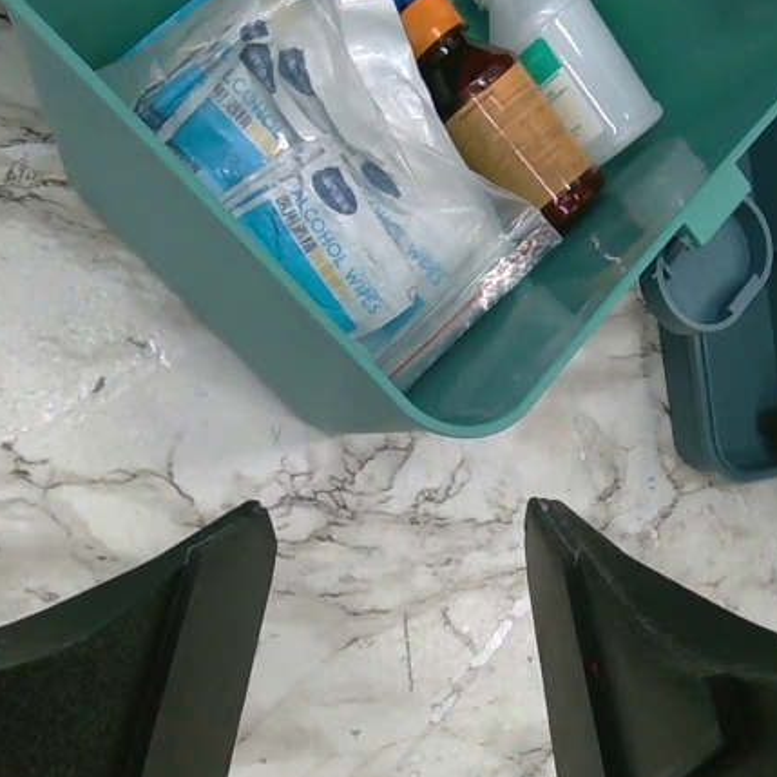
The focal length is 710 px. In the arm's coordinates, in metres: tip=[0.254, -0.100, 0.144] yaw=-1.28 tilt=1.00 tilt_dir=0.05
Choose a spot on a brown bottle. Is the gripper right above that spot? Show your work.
Brown bottle: at (498, 120)
Where the gripper would land: (287, 500)
Error right in the image: about 0.068 m
Error up in the image: about 0.141 m
Image right, in the arm's axes = (cos(yaw), sin(yaw)) = (cos(-1.28), sin(-1.28)) = (0.287, -0.958)
Image up, in the arm's axes = (-sin(yaw), cos(yaw)) = (0.958, 0.287)
Move = error right * image right + error up * image up = 0.068 * (0.287, -0.958) + 0.141 * (0.958, 0.287) = (0.155, -0.025) m
Target = tip + move = (0.254, -0.100) + (0.155, -0.025) = (0.409, -0.125) m
Distance to move = sqrt(0.155^2 + (-0.025)^2) = 0.157 m
Lined up (within 0.02 m)? 0.157 >= 0.02, so no
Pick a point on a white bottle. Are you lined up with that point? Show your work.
White bottle: at (571, 55)
Where the gripper would land: (287, 500)
Error right in the image: about 0.100 m
Error up in the image: about 0.175 m
Image right, in the arm's axes = (cos(yaw), sin(yaw)) = (cos(-1.28), sin(-1.28)) = (0.287, -0.958)
Image up, in the arm's axes = (-sin(yaw), cos(yaw)) = (0.958, 0.287)
Move = error right * image right + error up * image up = 0.100 * (0.287, -0.958) + 0.175 * (0.958, 0.287) = (0.196, -0.046) m
Target = tip + move = (0.254, -0.100) + (0.196, -0.046) = (0.450, -0.146) m
Distance to move = sqrt(0.196^2 + (-0.046)^2) = 0.201 m
Lined up (within 0.02 m)? 0.201 >= 0.02, so no
